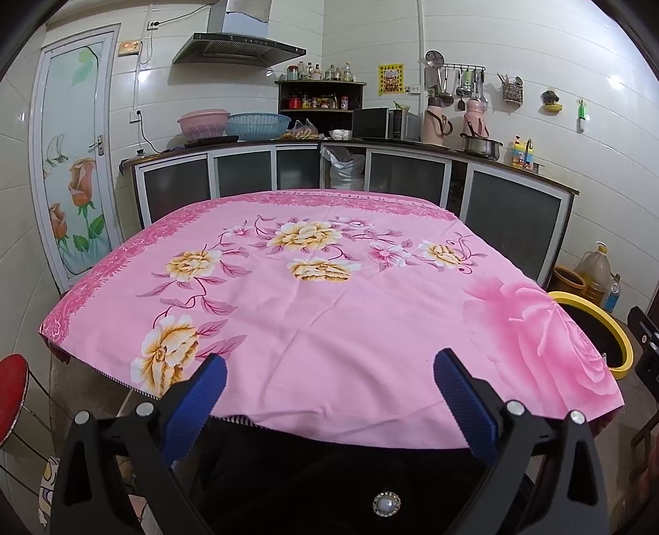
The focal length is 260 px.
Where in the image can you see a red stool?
[8, 400]

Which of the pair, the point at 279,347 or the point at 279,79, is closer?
the point at 279,347

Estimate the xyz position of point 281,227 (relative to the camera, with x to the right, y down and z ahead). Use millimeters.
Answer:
(-97, -80, 512)

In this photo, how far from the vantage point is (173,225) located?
0.499m

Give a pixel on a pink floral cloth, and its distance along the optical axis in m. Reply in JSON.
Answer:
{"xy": [313, 298], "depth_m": 0.291}

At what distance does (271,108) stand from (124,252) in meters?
2.232

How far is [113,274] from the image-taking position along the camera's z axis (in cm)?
30.7

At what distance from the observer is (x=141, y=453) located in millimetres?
40

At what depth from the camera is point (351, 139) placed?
1.917 metres

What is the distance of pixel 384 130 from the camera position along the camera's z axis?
5.429 feet

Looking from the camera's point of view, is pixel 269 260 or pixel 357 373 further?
pixel 269 260

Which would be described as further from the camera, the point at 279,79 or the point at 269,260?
the point at 279,79

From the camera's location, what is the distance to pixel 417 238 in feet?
1.634

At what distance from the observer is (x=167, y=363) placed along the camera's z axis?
19.1 centimetres

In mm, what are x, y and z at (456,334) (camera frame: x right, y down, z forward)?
(133, 69, 241)

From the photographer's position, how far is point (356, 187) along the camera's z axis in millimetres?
1882

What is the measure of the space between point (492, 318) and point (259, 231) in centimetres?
42.6

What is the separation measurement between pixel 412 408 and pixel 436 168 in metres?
1.519

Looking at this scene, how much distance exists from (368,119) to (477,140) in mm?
881
